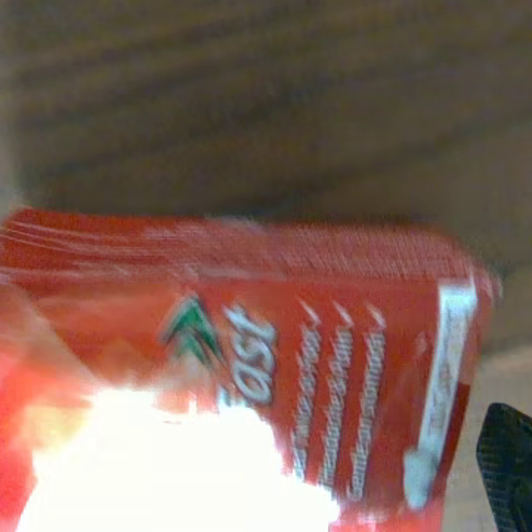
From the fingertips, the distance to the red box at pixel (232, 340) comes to 3 cm.
